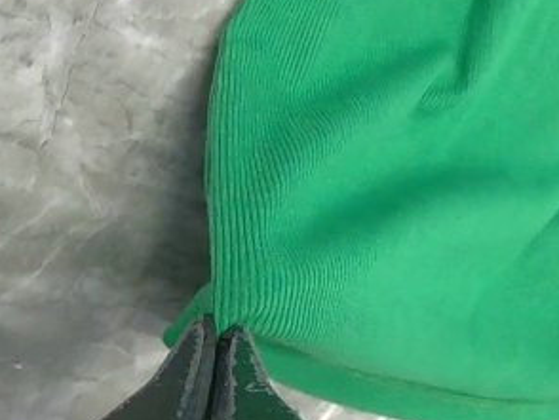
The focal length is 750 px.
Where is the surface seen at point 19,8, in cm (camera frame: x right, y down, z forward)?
(-6.6, -5.1, 19.0)

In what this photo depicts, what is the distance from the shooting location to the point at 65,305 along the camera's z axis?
214 millimetres

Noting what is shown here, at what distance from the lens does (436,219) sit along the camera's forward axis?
0.281 metres

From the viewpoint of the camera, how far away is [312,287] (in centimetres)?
24.1

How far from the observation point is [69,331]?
0.217 metres

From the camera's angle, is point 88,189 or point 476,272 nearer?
point 88,189

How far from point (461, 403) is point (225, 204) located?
17.1cm

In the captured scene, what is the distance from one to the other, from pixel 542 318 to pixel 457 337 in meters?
0.063

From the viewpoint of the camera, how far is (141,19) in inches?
8.28

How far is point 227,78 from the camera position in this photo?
8.89 inches

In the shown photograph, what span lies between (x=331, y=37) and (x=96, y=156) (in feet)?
0.292

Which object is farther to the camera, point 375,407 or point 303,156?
point 375,407

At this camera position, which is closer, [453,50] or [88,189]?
[88,189]

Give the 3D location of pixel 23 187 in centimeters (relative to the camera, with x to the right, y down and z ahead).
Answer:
(-6.9, -0.6, 20.0)

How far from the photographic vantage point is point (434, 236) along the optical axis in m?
0.282

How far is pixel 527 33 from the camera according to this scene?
1.011 ft

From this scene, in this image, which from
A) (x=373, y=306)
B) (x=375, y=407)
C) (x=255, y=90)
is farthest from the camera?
(x=375, y=407)

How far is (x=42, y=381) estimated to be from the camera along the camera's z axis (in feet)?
0.706

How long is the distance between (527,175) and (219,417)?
0.834 ft

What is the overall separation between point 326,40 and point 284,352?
4.22 inches

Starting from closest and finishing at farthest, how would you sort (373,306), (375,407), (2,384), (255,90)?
(2,384) < (255,90) < (373,306) < (375,407)

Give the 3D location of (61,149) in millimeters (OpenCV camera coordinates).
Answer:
(-60, -17, 204)

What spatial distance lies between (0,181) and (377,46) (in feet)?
0.446
